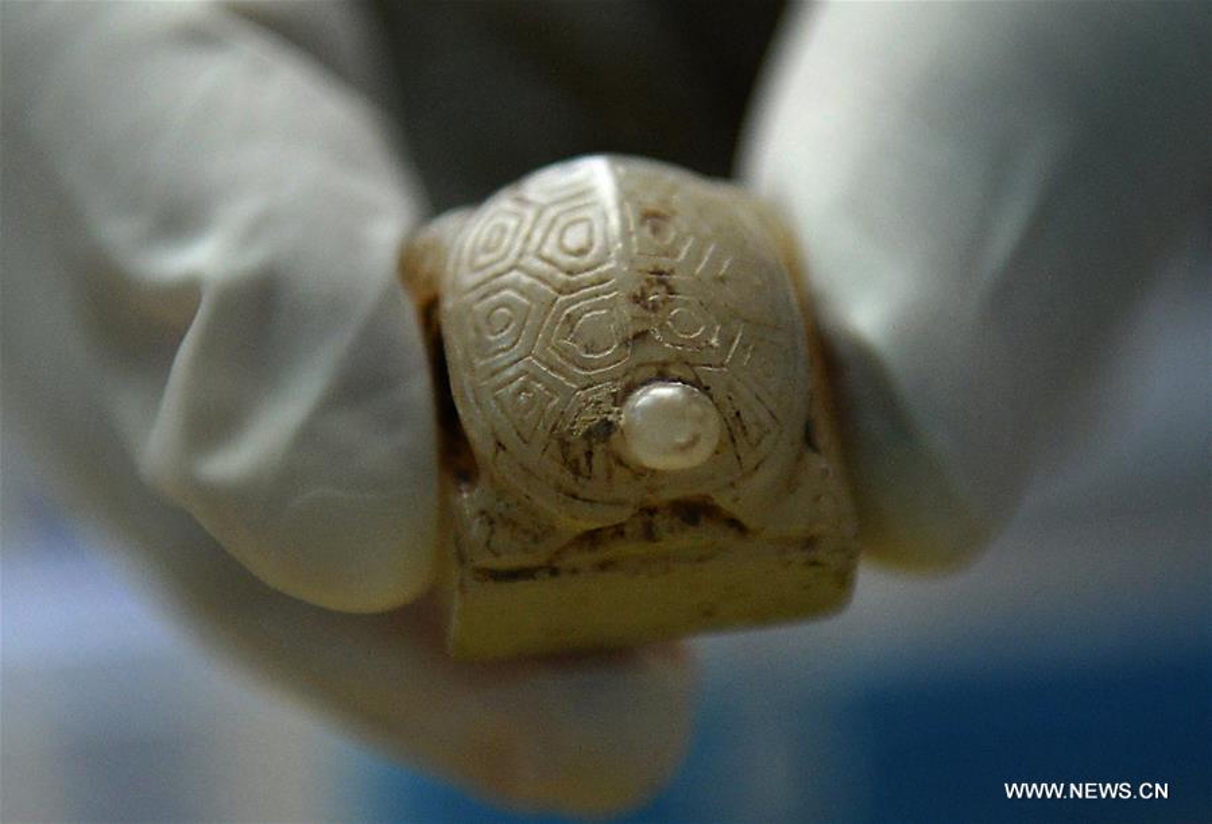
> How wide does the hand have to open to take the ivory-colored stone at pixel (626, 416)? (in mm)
18
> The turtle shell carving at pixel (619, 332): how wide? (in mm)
17
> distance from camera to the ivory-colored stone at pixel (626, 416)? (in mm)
84
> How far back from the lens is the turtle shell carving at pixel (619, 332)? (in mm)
86
